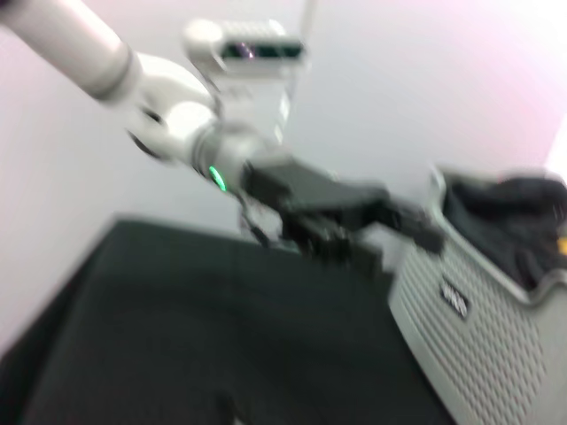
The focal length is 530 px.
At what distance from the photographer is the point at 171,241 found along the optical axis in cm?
72.7

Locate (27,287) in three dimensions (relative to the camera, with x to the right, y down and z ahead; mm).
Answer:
(-390, 108, 808)

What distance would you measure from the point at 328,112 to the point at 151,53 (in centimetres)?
24.1

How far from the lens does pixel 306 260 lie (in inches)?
30.64

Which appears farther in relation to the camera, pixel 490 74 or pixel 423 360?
pixel 490 74

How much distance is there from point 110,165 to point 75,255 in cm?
15.4

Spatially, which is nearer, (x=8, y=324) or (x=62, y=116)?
(x=62, y=116)

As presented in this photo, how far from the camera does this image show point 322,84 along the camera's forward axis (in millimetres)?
714

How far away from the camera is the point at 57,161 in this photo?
0.731 m

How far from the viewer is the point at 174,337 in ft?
1.802

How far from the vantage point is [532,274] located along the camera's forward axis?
1.510 feet

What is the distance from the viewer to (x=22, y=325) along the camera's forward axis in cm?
83.0

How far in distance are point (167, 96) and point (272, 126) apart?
0.270m

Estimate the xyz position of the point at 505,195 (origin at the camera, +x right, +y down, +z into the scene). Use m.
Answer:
(0.234, -0.021, 0.587)

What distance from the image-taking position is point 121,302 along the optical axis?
0.579 metres

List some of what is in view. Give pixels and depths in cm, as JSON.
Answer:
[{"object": "tablecloth", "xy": [221, 336], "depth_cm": 56.9}, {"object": "storage box", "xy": [478, 328], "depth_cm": 50.3}, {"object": "dark cloth", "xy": [505, 218], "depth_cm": 57.8}]

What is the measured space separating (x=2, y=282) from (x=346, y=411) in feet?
1.857
